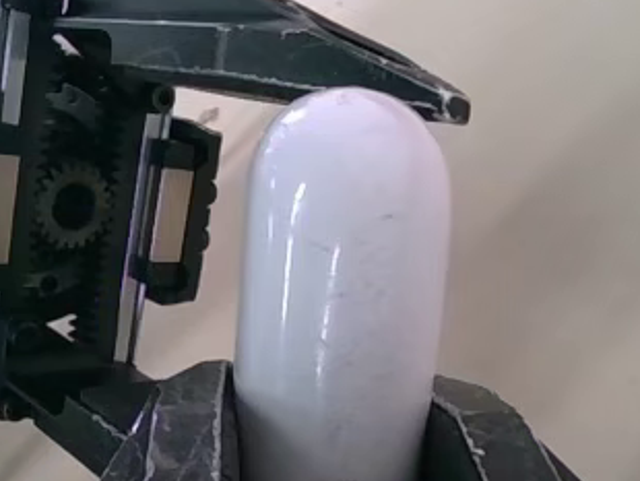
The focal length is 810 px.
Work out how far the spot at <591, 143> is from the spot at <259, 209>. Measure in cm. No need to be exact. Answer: 15 cm.
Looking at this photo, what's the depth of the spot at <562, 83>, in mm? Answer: 221 mm.
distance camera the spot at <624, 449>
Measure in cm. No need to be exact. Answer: 16 cm.
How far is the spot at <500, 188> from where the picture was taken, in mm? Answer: 214 mm.
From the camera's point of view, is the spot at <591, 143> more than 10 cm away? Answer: Yes.
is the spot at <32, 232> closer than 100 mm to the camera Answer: No.
